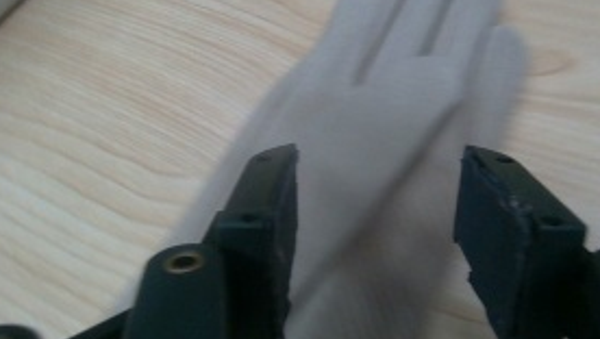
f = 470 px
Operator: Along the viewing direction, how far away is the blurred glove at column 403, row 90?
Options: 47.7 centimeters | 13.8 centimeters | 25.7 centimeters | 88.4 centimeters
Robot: 13.8 centimeters
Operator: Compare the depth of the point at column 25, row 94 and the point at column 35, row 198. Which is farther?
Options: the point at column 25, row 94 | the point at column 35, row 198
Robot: the point at column 25, row 94
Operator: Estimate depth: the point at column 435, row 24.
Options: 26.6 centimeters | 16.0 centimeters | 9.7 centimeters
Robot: 16.0 centimeters
